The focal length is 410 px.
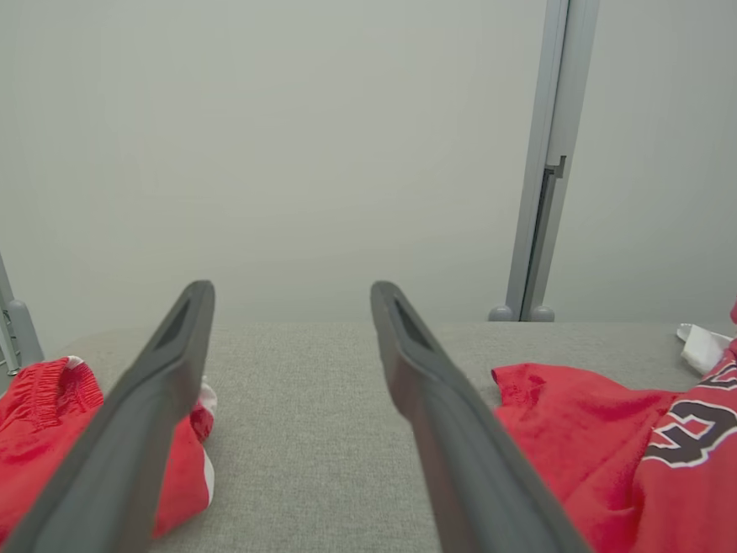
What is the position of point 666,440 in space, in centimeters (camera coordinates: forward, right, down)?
(27.2, 17.9, 9.9)

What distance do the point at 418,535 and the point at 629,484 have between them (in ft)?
0.407

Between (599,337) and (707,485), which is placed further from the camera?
(599,337)

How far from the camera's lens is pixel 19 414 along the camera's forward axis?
266 millimetres

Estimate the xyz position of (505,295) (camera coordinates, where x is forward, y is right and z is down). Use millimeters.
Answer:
(774, 239, 35)

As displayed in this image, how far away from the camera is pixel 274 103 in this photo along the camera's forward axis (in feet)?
2.068

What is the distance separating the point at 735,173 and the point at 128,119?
0.973m

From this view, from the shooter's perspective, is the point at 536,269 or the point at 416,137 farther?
the point at 536,269

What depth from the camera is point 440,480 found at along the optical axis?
0.226 ft

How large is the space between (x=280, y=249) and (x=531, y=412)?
52.2 centimetres

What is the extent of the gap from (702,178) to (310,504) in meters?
0.773

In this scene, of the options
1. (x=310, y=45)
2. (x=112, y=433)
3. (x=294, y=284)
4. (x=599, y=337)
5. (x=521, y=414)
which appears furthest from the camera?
(x=294, y=284)

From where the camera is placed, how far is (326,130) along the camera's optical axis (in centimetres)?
65.0

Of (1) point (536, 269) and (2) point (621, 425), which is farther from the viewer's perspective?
(1) point (536, 269)

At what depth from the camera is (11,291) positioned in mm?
746

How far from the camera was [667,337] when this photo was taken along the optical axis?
454mm

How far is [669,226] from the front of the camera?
732 millimetres

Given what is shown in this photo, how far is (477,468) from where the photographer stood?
6.4 centimetres

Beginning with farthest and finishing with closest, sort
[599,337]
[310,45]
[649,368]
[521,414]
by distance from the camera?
1. [310,45]
2. [599,337]
3. [649,368]
4. [521,414]

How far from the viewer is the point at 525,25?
1.995 feet

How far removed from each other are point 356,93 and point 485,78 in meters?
0.192

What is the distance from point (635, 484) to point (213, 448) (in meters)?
0.254

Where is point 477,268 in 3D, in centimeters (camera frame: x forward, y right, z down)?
(75.1, 18.7, -1.4)
